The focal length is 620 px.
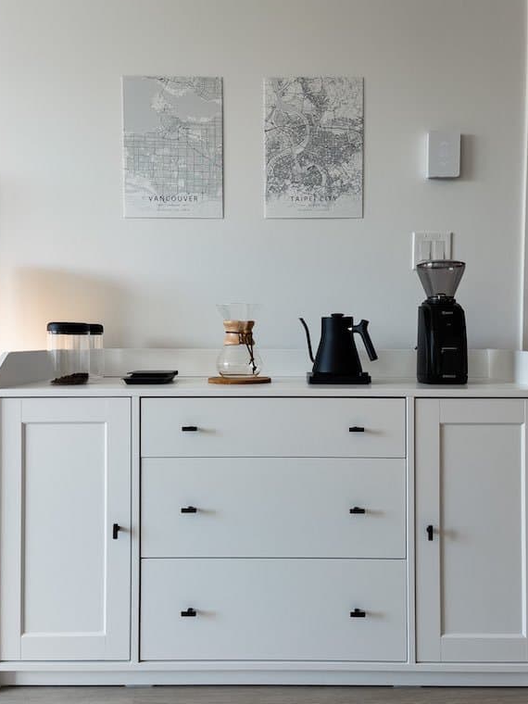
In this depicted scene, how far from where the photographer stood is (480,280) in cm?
228

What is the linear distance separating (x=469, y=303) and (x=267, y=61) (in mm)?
1158

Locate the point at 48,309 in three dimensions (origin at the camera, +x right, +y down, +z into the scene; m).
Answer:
(-0.80, -0.16, 2.33)

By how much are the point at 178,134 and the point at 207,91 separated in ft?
0.63

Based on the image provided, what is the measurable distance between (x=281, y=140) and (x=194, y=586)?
5.11 feet

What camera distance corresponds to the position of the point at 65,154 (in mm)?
2315

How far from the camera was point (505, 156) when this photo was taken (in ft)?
7.44

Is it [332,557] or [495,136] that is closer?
[332,557]

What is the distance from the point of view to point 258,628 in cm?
181

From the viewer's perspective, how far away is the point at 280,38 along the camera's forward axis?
2268 millimetres

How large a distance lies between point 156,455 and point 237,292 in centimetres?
74

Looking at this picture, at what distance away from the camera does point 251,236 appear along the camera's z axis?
2298 mm

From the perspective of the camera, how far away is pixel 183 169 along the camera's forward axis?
2.29 meters

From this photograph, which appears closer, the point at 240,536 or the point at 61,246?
the point at 240,536

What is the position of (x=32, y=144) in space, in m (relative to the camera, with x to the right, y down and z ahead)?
(-0.86, -0.77, 2.32)

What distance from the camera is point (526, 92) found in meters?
2.26

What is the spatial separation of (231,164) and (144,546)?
1366mm

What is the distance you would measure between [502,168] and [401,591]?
1.53 metres

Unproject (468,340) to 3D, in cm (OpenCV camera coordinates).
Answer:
(76, -4, 230)

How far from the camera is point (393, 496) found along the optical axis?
1802mm

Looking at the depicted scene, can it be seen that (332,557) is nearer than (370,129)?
Yes
